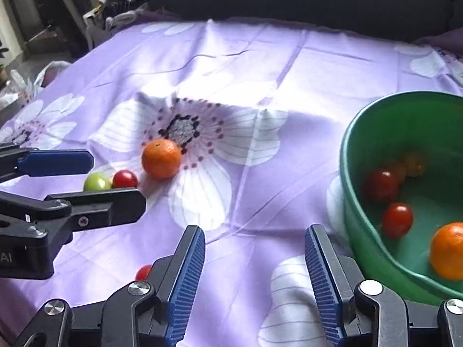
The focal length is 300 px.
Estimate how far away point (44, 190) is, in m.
0.266
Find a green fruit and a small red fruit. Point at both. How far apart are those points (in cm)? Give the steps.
Green fruit: pixel (97, 181), depth ≈ 26.6 cm
Small red fruit: pixel (382, 185), depth ≈ 24.0 cm
Offset across the image ≈ 27.0 cm
Depth offset = 26.6 − 24.0 = 2.6 cm
Straight-line distance = √(offset across the image² + depth offset²) = √(27.0² + 2.6²) = 27.1 cm
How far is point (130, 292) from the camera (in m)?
0.071
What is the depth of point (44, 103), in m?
0.446
